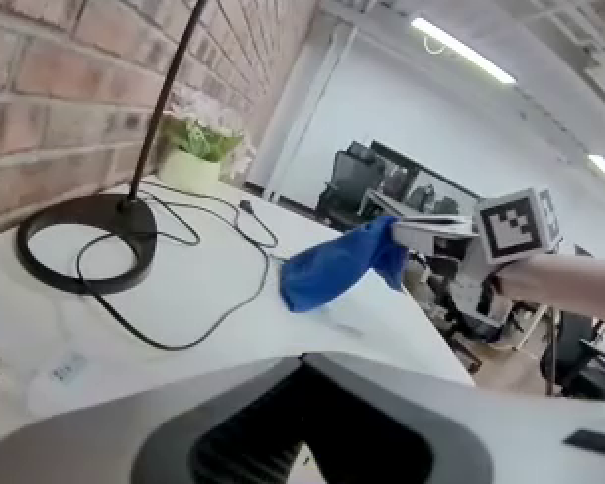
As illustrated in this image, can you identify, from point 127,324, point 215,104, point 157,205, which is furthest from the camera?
point 215,104

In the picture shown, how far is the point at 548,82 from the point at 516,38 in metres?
0.723

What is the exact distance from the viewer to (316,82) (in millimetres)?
3382

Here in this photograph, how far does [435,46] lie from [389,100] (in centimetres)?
87.2

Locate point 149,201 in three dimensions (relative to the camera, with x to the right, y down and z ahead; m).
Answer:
(-0.252, -0.063, 0.458)

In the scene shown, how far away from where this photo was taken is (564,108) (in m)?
2.649

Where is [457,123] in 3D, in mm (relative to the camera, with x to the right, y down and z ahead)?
(2103, -1554, 3589)

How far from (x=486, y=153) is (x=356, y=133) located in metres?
1.917

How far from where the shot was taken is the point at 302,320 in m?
0.365

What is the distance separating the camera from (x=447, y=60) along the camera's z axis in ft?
9.787

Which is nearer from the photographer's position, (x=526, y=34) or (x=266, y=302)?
(x=266, y=302)

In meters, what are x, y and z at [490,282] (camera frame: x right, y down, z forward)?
(0.209, 0.049, 0.305)

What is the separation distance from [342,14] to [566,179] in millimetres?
4215

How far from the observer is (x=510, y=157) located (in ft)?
12.178

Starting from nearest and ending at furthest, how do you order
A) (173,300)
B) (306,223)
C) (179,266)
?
(173,300)
(179,266)
(306,223)

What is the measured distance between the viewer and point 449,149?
12.139 feet

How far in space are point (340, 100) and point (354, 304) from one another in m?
3.582

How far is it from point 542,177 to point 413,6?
10.443 ft

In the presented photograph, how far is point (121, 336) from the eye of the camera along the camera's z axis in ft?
0.711

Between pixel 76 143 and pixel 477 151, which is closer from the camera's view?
pixel 76 143

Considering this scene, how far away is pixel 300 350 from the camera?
31.0 centimetres

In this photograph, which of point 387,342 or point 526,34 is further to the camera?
point 526,34

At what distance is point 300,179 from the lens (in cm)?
380.5
